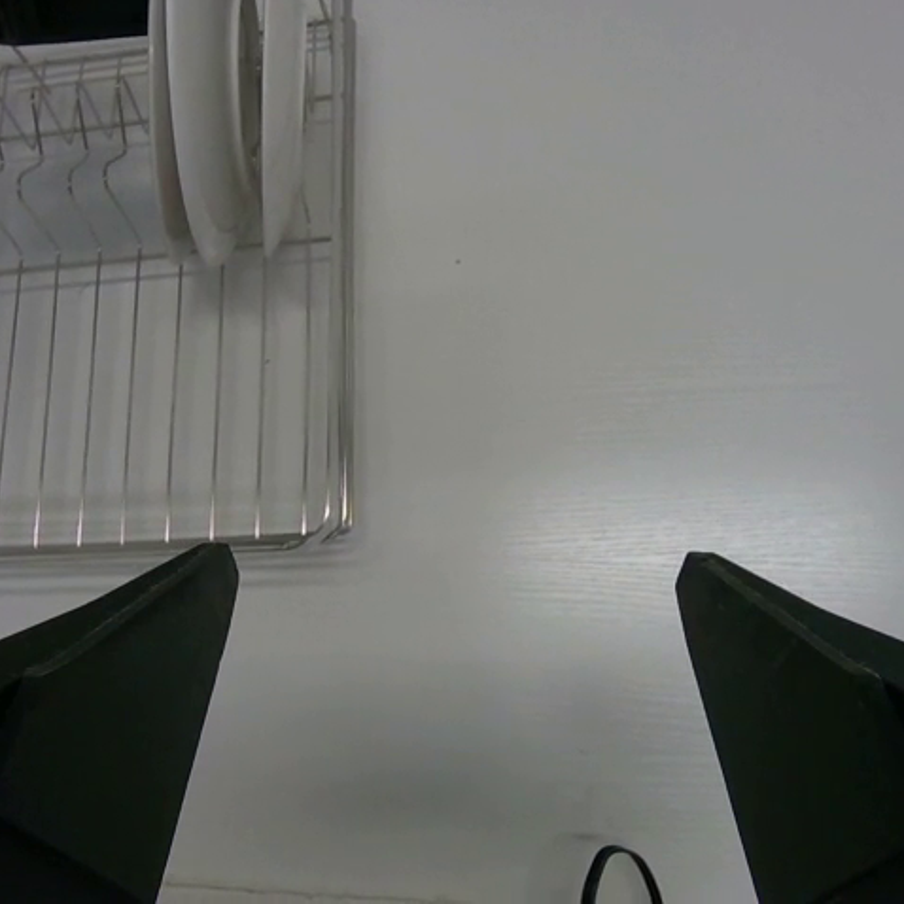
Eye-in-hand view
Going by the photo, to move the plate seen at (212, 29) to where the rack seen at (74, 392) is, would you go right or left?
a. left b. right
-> a
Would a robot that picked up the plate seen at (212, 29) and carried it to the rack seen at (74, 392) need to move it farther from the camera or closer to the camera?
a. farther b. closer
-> a
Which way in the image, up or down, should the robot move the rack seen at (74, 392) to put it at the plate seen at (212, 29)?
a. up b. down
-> a
